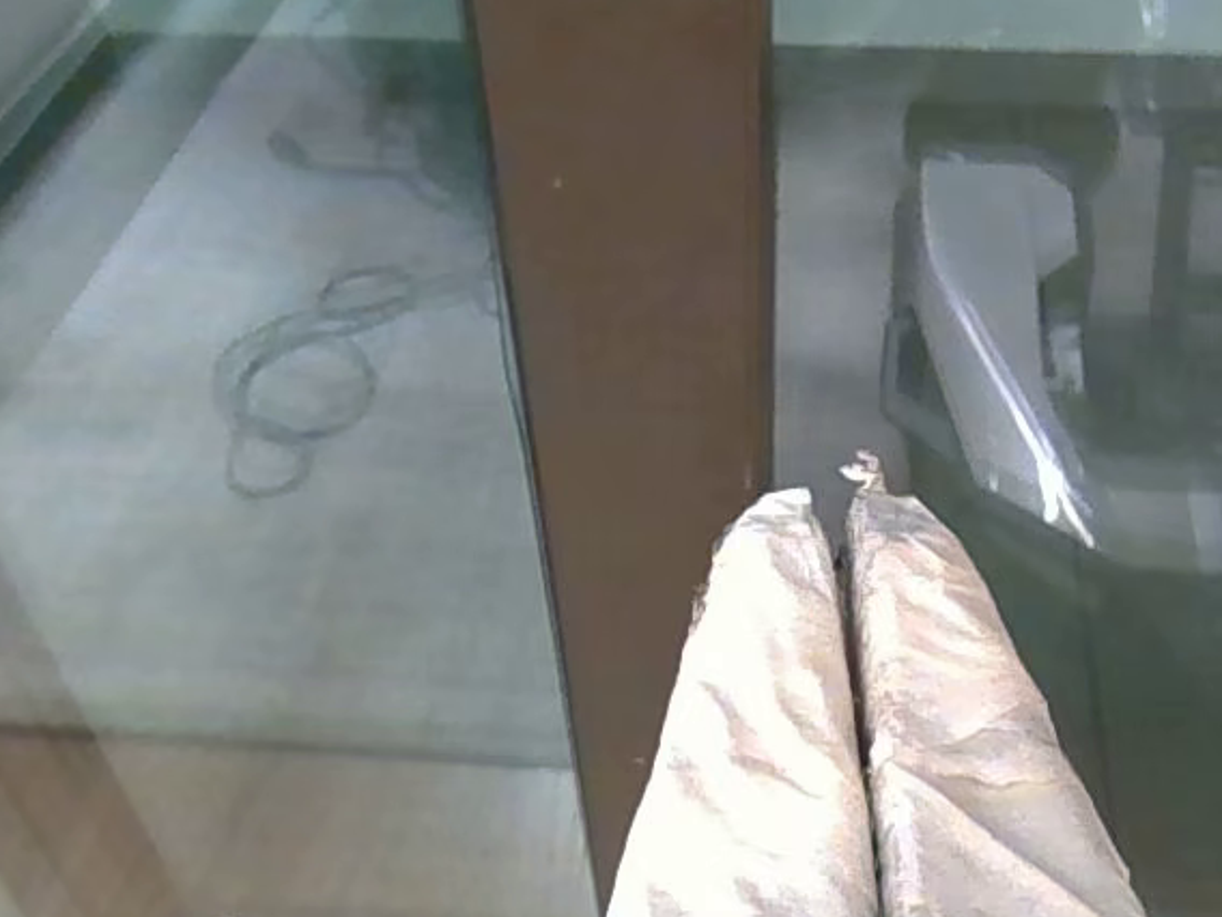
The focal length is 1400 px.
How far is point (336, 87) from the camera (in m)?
0.481
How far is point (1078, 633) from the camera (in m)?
0.675
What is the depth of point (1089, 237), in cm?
51.7
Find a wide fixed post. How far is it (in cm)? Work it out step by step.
Pixel: (618, 259)
Opposite edges: (518, 364), (773, 334)
Span in pixels = sqrt((773 - 518)**2 + (364 - 334)**2) = 257 px
Actual span ~ 9.2 cm
Distance = focal length * actual span / span in pixels = 1400 * 9.2 / 257 = 50.1 cm
